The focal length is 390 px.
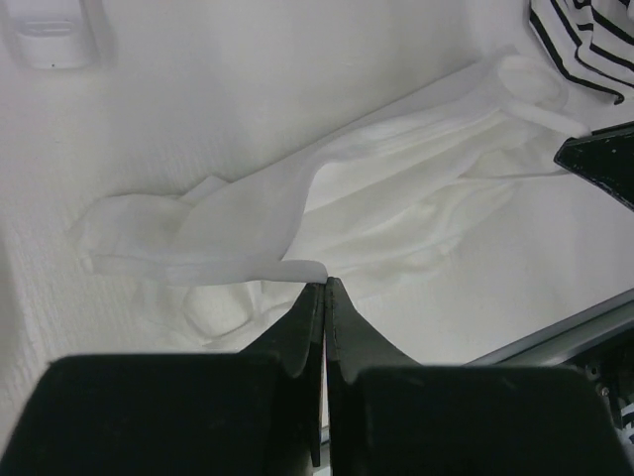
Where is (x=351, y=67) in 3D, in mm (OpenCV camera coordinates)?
(19, -109, 247)

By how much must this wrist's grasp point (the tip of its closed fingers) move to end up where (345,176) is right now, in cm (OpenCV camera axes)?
(1.3, -5.6, 7.7)

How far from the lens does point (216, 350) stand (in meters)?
0.24

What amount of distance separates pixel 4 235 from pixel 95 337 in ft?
0.23

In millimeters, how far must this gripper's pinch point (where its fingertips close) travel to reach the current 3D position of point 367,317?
132

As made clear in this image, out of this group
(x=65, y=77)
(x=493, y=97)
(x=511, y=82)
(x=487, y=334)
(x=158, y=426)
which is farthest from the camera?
(x=487, y=334)

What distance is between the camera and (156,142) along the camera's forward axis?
212 mm

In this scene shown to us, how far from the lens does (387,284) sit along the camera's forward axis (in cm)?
26.7

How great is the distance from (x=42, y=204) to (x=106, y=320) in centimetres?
6.9

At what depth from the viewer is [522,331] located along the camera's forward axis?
12.98 inches

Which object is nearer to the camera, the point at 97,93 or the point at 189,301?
the point at 97,93

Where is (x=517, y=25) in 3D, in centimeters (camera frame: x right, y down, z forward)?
(14.8, -16.2, 29.0)

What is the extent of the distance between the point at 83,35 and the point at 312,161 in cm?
12.4

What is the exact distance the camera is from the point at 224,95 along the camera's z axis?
222mm

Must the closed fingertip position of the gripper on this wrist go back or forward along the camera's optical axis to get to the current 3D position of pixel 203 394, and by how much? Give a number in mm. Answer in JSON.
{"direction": "back", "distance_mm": 117}

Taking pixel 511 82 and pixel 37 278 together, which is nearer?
pixel 37 278

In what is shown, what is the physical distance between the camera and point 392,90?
259 millimetres

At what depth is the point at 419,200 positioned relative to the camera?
24.2cm

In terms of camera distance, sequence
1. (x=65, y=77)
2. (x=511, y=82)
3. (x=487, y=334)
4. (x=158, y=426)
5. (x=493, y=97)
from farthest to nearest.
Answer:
1. (x=487, y=334)
2. (x=511, y=82)
3. (x=493, y=97)
4. (x=65, y=77)
5. (x=158, y=426)

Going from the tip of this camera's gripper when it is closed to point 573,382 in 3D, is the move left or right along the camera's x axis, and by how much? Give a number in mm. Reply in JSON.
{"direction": "right", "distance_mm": 20}

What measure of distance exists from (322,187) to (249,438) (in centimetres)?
19.8

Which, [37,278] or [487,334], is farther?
[487,334]

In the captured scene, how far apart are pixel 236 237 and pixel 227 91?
0.09m

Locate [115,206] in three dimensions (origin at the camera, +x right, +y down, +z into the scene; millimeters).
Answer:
(-111, -17, 207)

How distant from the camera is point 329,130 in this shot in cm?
24.7

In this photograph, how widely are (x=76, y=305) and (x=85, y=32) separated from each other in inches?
5.40

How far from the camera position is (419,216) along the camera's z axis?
0.25m
